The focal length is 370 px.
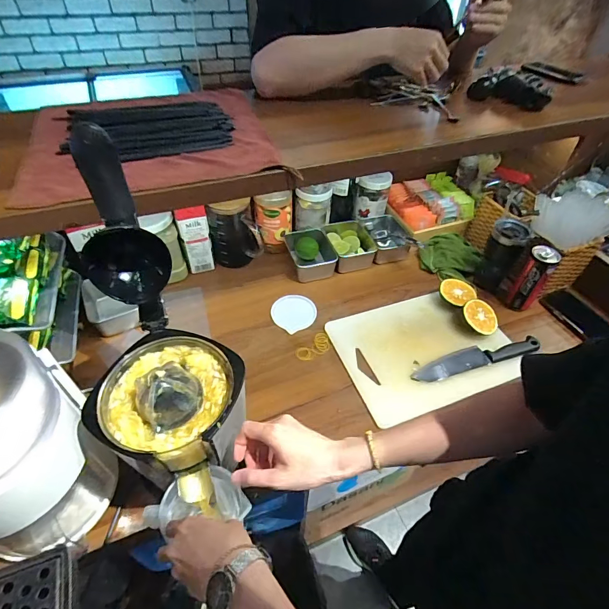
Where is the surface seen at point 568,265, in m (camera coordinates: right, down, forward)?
(0.583, -0.086, 0.807)

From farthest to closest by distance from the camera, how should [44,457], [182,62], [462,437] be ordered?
[182,62], [44,457], [462,437]

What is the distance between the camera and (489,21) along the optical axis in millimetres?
710

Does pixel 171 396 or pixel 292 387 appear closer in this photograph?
pixel 171 396

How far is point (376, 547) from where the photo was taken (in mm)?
1163

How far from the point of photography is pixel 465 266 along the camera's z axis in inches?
35.28

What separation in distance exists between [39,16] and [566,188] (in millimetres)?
2303

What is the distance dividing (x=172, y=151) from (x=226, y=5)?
5.995 feet

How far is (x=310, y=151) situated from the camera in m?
0.607

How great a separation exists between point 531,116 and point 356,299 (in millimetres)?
522

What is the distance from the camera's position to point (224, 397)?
453mm

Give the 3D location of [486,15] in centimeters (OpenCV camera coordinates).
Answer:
(34.7, -55.2, 69.7)

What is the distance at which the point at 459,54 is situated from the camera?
0.763m

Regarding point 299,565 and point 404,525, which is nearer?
point 299,565

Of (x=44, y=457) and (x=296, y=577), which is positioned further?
(x=296, y=577)

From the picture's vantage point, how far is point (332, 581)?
1.148 meters

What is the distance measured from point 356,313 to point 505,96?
575 mm

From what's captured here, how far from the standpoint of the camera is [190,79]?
2.031 metres

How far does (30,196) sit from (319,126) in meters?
0.463

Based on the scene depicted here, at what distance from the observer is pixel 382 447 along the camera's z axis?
1.282 ft

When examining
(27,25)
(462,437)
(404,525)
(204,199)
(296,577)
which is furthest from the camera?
(27,25)

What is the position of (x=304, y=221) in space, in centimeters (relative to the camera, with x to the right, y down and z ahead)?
(0.1, -21.7, 95.5)

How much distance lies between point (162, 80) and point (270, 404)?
2.044m
